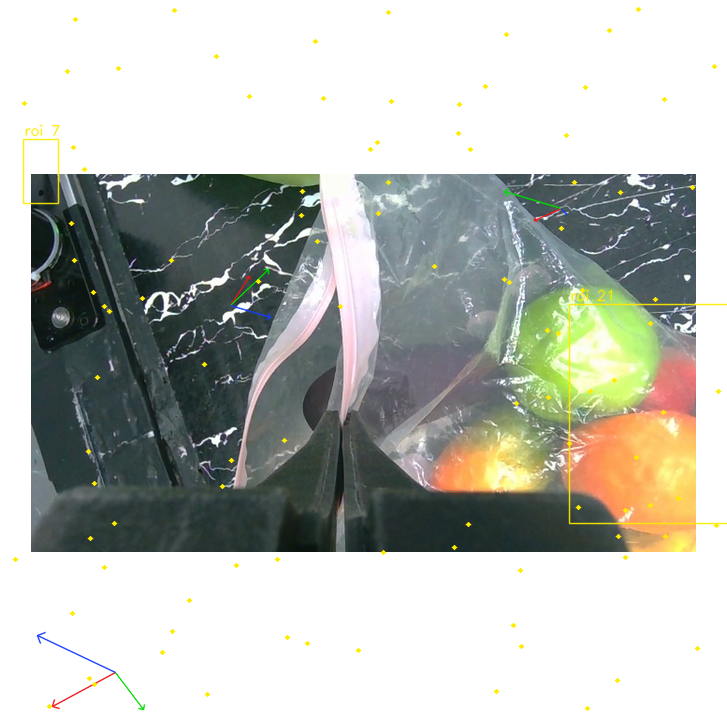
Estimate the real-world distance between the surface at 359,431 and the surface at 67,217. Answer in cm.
41.9
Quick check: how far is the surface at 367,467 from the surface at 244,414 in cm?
27.8
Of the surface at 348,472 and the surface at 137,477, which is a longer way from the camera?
surface at 137,477
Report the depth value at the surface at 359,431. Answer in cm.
11.9
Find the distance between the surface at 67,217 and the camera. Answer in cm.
37.9
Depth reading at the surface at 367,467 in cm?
9.0
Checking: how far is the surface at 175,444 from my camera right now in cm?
35.9
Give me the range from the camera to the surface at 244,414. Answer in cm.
34.7
